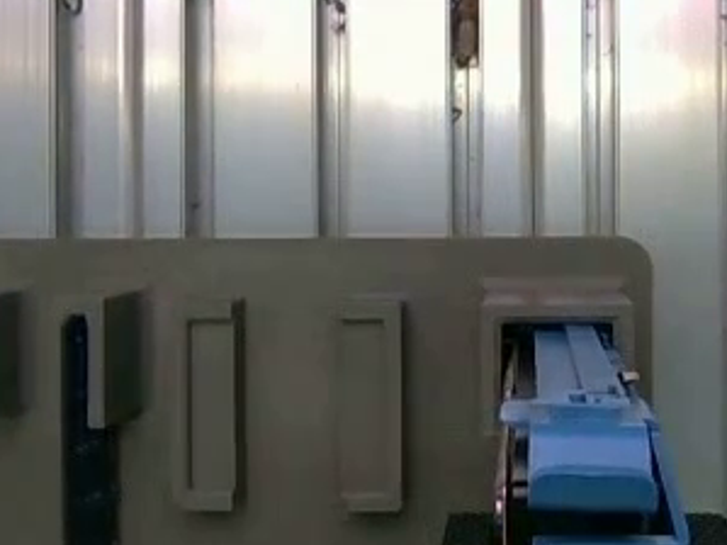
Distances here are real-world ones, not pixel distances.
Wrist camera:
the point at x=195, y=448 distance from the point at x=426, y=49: 5.2in.
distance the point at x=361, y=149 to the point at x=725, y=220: 4.3in.
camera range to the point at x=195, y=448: 11.2in.
